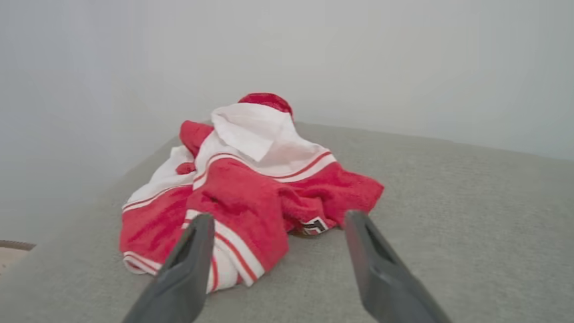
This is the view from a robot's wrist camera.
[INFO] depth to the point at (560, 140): 58.3 cm
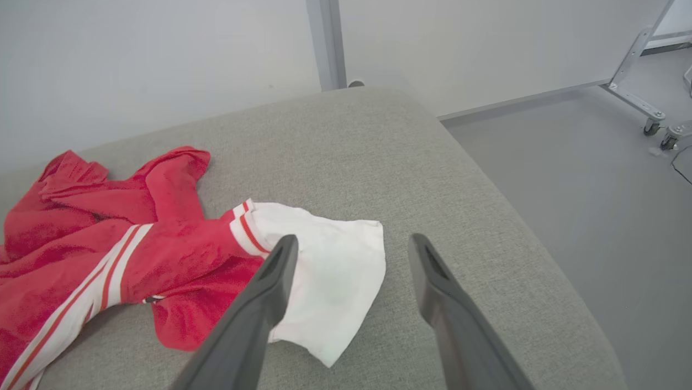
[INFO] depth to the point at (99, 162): 36.4 cm
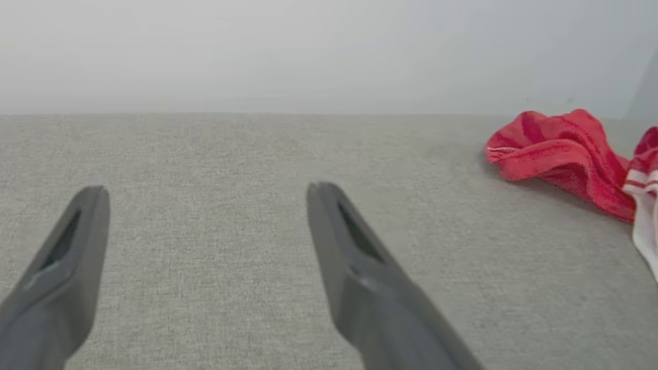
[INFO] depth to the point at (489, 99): 76.6 cm
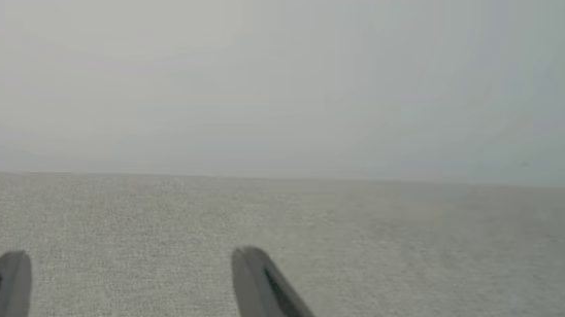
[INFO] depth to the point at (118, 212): 36.9 cm
